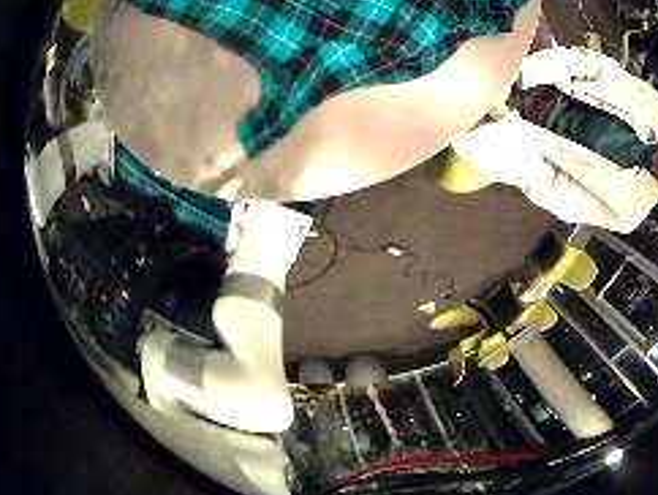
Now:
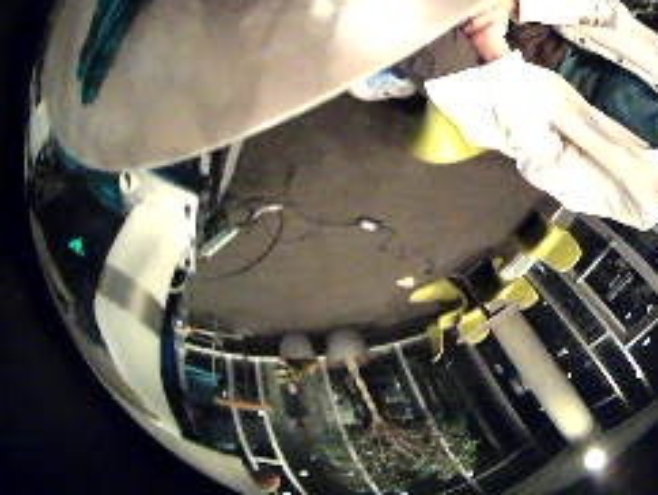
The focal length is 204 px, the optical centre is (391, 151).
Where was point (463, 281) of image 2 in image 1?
[483, 306]
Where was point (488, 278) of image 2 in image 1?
[507, 302]
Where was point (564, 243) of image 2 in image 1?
[580, 262]
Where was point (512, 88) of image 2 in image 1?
[513, 135]
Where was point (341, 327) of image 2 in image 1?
[362, 354]
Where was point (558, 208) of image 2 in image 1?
[573, 229]
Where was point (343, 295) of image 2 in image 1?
[367, 320]
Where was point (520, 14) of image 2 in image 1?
[523, 81]
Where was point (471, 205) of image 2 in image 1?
[488, 230]
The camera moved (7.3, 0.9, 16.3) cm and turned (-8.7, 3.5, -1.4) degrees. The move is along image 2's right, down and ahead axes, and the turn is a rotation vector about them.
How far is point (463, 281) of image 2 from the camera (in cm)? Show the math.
In image 1: (483, 306)
Lens distortion: too large to triangulate
Estimated depth ≈ 223.1 cm
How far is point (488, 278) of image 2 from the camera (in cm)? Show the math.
In image 1: (507, 302)
Lens distortion: too large to triangulate
Estimated depth ≈ 232.1 cm
